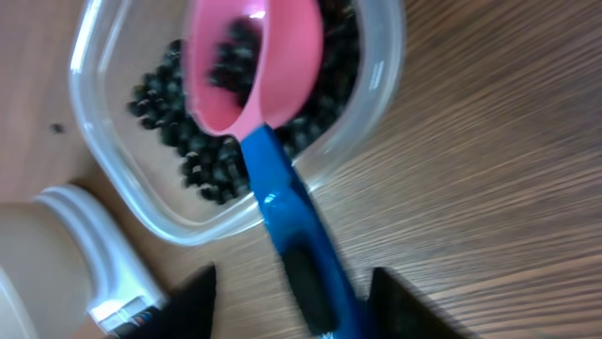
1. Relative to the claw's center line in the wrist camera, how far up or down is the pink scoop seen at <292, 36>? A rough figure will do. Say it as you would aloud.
Up seven centimetres.
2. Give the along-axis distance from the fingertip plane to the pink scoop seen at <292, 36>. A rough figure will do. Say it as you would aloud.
Five centimetres.
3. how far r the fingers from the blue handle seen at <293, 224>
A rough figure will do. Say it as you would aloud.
Two centimetres.
